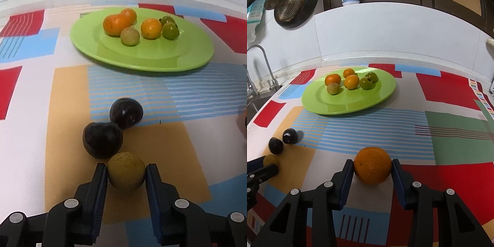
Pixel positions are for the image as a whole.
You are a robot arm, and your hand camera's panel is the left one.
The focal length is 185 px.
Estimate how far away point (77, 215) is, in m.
0.07
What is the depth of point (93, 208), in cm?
7.8
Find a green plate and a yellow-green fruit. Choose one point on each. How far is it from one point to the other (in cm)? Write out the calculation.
Green plate: at (158, 58), depth ~ 23.1 cm
Yellow-green fruit: at (126, 171), depth ~ 11.0 cm
Gap across the image ~ 12.1 cm
Depth gap = 23.1 - 11.0 = 12.1 cm
Straight-line distance = sqrt(gap across the image**2 + depth gap**2) = sqrt(12.1**2 + 12.1**2) = 17.1 cm
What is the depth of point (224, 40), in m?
0.32
